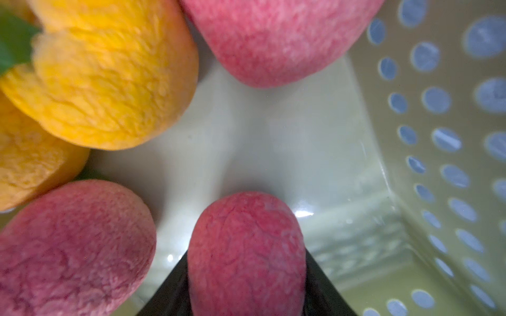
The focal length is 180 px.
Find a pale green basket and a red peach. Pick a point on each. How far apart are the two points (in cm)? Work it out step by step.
Pale green basket: at (410, 191), depth ≈ 9.5 cm
Red peach: at (246, 246), depth ≈ 6.8 cm
Offset across the image ≈ 8.9 cm
Depth offset = 9.5 − 6.8 = 2.7 cm
Total distance = √(offset across the image² + depth offset²) = √(8.9² + 2.7²) = 9.3 cm
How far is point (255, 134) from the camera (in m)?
0.101
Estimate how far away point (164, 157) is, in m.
0.103
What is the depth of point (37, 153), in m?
0.069
